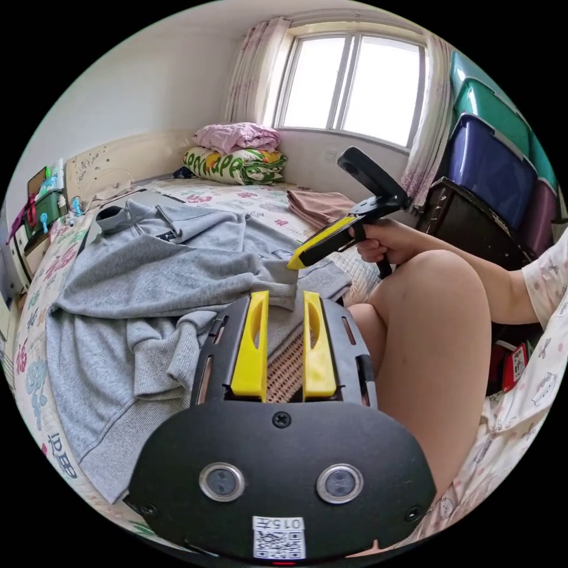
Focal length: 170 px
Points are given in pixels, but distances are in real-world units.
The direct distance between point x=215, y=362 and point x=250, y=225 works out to 51.5cm.
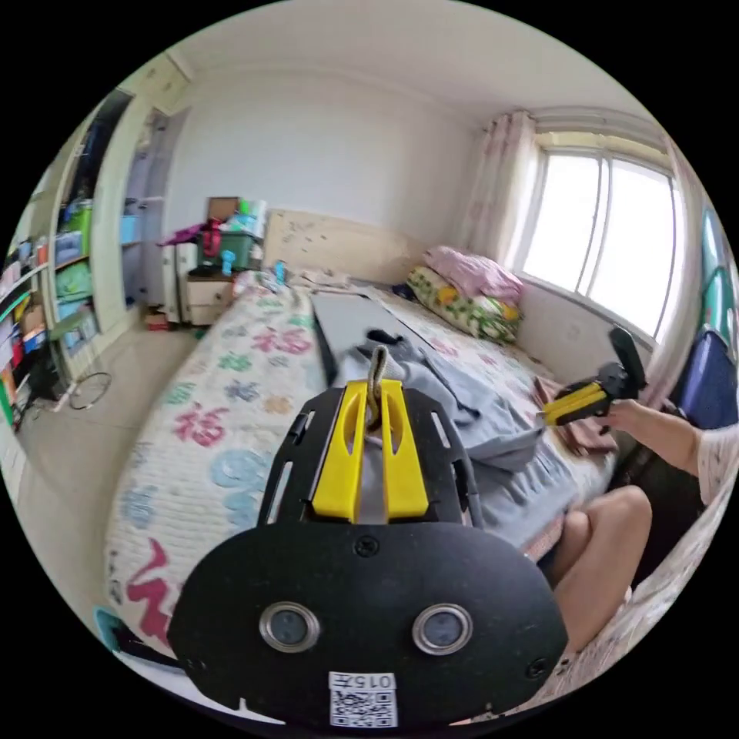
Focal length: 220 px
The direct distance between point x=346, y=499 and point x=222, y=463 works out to 41.4cm.
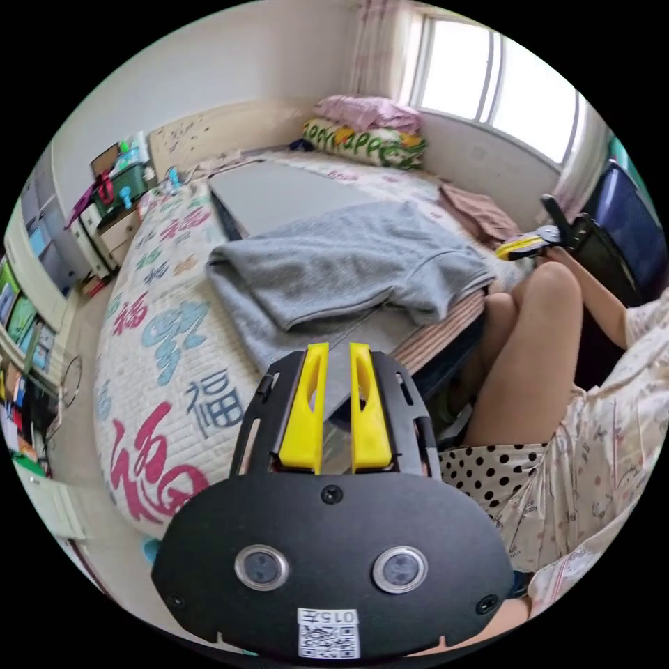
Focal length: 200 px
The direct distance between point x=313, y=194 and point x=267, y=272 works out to 48.0cm.
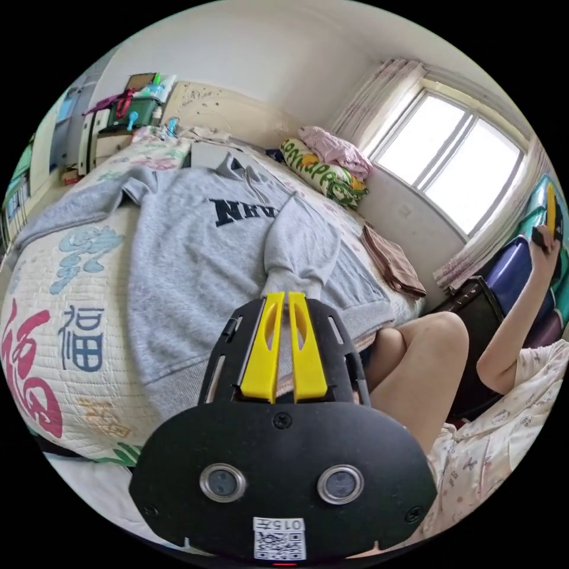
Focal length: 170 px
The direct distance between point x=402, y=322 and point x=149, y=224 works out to 89.9cm.
